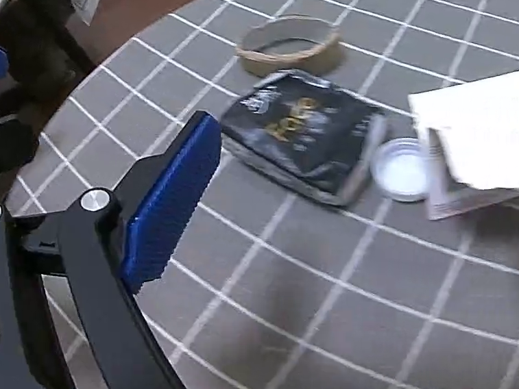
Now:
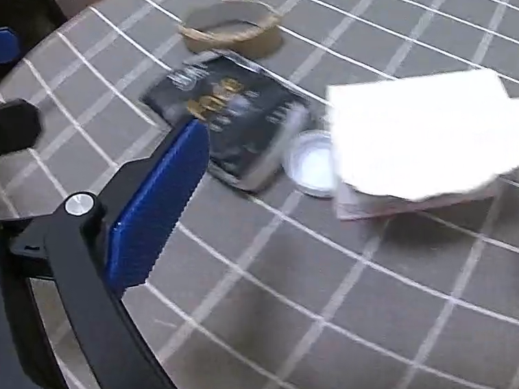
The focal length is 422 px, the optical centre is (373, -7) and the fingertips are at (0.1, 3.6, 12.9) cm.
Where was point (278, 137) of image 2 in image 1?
[365, 150]
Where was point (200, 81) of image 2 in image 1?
[273, 102]
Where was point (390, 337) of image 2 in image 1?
[483, 324]
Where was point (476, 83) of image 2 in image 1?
out of view
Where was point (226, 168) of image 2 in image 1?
[319, 186]
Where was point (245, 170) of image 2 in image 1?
[340, 186]
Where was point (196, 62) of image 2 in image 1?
[265, 84]
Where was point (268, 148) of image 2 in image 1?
[359, 162]
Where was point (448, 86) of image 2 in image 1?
out of view
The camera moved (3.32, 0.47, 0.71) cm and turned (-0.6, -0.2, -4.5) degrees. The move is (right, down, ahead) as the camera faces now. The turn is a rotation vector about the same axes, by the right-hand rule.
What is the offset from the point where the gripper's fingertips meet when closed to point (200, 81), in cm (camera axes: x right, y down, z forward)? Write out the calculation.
Match in image 1: (273, 102)
Lens distortion: too large to triangulate
Depth by eye ≈ 19.2 cm
Right of the camera ≈ -8.5 cm
Down from the camera ≈ 4.3 cm
Offset = (right, down, depth) − fingertips = (-8.5, 4.3, 19.2) − (0.1, 3.6, 12.9) = (-8.6, 0.7, 6.3) cm
Is that point where the fingertips would close? no
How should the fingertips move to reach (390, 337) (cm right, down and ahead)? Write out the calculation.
Match in image 1: (483, 324)
Lens distortion: too large to triangulate
Depth by eye ≈ 12.1 cm
Right of the camera ≈ 0.7 cm
Down from the camera ≈ 13.2 cm
Offset = (right, down, depth) − fingertips = (0.7, 13.2, 12.1) − (0.1, 3.6, 12.9) = (0.6, 9.6, -0.8) cm
Is that point where the fingertips would close? no
